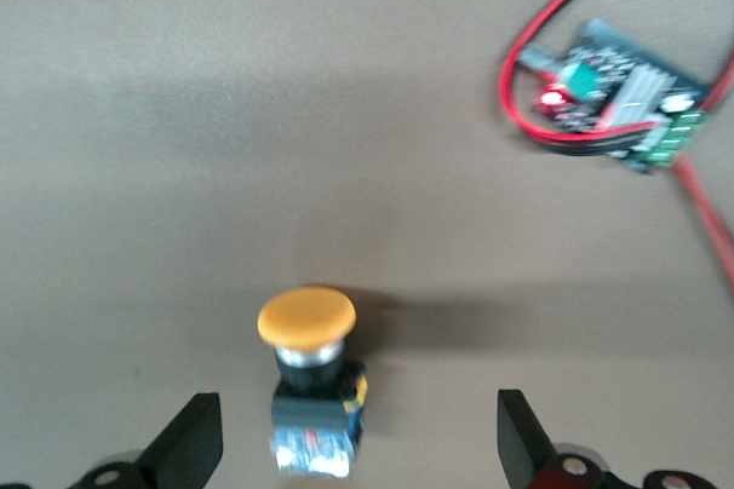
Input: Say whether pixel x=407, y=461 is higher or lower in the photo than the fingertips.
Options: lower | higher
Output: lower
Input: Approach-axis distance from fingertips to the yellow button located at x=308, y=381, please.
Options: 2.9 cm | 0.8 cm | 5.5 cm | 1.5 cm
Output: 2.9 cm
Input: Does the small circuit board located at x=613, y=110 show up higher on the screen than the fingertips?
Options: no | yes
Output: yes
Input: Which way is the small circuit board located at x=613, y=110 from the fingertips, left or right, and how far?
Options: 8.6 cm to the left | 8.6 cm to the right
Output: 8.6 cm to the right
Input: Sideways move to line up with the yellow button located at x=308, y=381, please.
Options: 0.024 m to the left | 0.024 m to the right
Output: 0.024 m to the left
